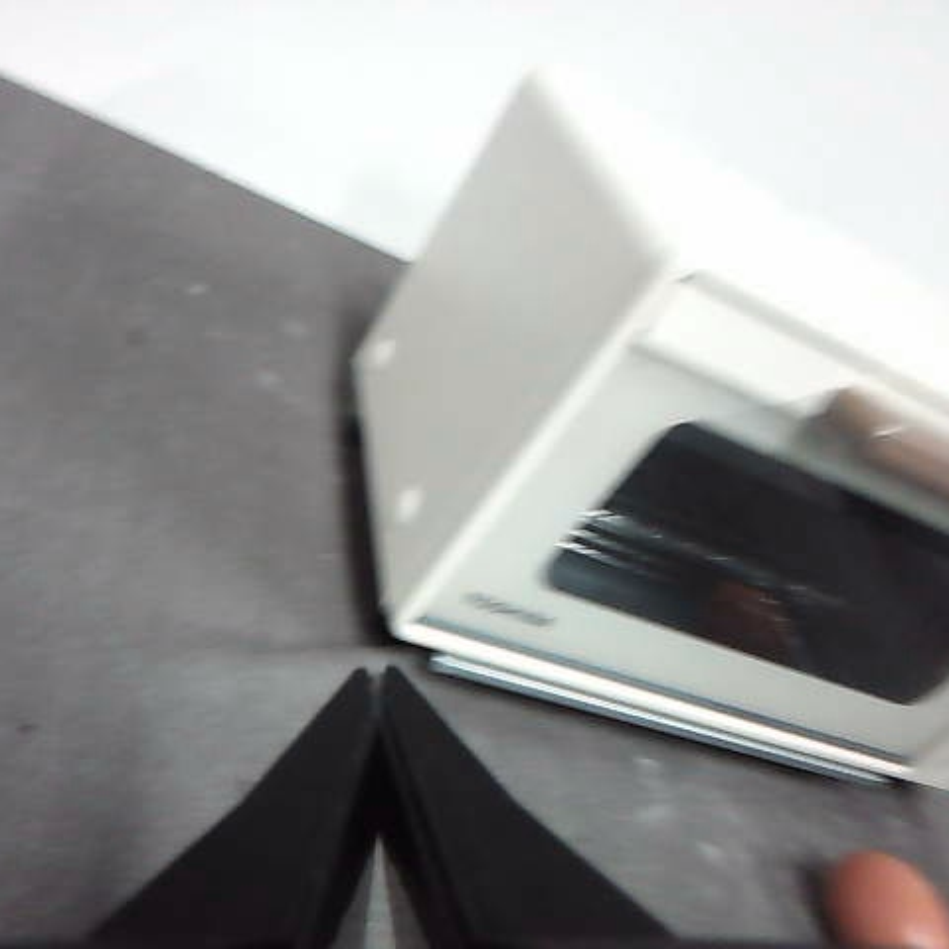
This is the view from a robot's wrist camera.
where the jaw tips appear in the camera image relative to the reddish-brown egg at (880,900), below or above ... above
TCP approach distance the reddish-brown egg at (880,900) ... 8 inches
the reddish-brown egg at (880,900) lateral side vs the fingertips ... right
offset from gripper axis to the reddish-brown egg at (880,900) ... 8 inches right / 9 inches down
